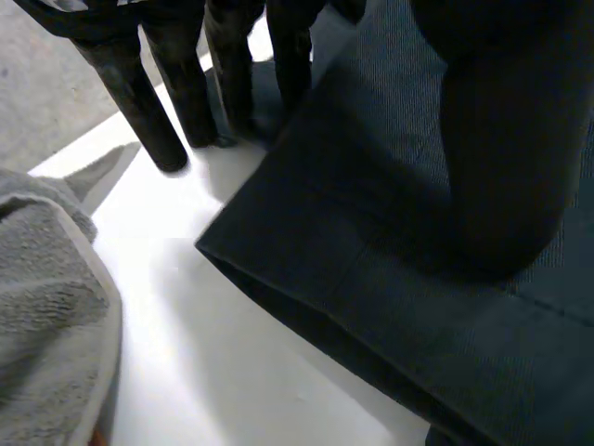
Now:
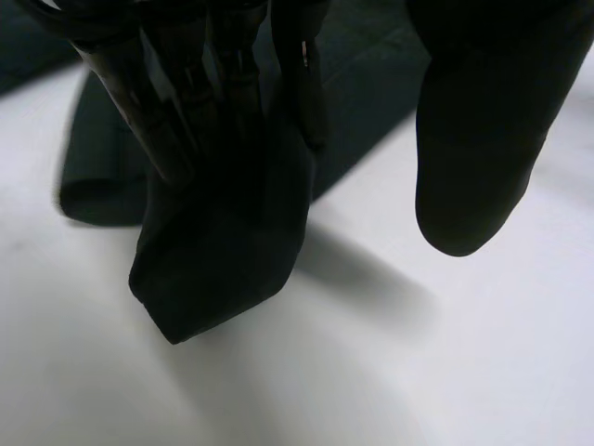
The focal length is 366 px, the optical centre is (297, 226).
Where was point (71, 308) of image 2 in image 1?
out of view
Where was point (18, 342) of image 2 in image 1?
out of view
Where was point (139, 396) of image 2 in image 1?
out of view
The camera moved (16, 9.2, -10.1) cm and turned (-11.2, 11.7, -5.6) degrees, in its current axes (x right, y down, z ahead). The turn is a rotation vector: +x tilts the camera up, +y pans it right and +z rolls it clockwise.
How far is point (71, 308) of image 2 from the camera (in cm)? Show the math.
In image 1: out of view, so can't triangulate
Estimated depth ≈ 16.2 cm
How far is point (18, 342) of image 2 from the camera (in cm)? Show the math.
In image 1: out of view, so can't triangulate
Estimated depth ≈ 15.4 cm
